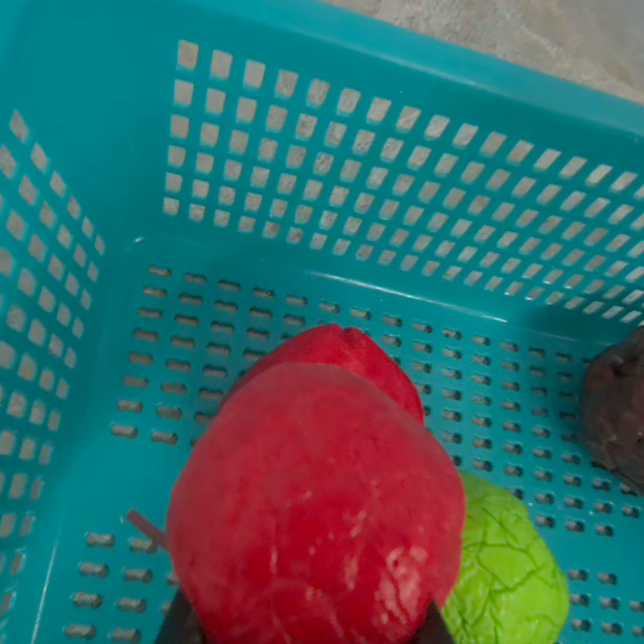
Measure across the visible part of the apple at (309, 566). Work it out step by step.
Actual size ≈ 4.0 cm
Edges: (170, 506), (424, 616)
Apparent size = √((424 - 170)² + (616 - 506)²) = 277 px
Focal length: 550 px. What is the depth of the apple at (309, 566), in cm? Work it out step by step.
Distance = focal length · actual size / apparent size = 550 · 4.0 / 277 = 7.9 cm
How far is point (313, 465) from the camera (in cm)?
8.2
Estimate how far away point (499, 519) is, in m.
0.18
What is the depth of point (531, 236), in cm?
22.8
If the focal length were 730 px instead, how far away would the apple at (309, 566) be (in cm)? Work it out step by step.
Distance = focal length · actual size / apparent size = 730 · 4.0 / 277 = 10.5 cm
